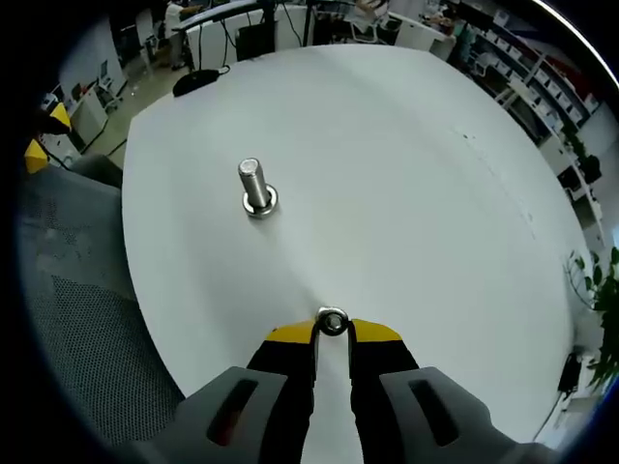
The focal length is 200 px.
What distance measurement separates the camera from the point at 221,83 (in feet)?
0.993

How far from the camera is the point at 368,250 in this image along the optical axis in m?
0.201

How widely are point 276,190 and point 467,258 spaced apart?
0.240 metres

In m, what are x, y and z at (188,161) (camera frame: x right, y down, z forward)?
(-0.186, -0.094, 0.220)

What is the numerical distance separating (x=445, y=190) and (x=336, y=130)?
175mm

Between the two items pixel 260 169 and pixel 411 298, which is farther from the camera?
pixel 411 298

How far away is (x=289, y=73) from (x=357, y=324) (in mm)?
446

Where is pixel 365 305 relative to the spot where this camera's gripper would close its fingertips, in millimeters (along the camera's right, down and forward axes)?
(26, 14, 52)

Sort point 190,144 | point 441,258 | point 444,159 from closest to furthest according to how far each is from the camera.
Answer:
point 441,258, point 190,144, point 444,159

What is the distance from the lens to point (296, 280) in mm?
182

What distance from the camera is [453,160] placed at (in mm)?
275

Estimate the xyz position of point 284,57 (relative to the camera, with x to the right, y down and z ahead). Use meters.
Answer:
(-0.102, -0.434, 0.365)

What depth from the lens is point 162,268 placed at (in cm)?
16.7

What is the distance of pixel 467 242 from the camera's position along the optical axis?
22.0 centimetres

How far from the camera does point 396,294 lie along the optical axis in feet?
0.613

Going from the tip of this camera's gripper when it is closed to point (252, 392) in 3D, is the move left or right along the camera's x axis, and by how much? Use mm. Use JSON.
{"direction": "left", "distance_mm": 33}

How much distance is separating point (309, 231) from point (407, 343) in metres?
0.151

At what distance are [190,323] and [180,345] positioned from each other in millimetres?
29

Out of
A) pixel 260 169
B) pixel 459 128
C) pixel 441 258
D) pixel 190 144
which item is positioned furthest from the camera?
pixel 459 128

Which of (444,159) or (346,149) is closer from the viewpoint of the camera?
(346,149)

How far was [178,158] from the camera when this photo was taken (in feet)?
0.727

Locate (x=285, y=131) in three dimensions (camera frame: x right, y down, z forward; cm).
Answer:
(-5.4, -13.5, 25.2)

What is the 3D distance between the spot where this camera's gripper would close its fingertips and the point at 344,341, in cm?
5.8

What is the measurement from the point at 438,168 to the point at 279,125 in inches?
9.44

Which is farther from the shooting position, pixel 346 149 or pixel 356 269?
pixel 346 149

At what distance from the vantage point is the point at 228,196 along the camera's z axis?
0.206 m

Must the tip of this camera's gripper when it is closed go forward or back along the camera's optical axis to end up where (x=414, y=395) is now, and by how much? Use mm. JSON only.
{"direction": "back", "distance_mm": 85}
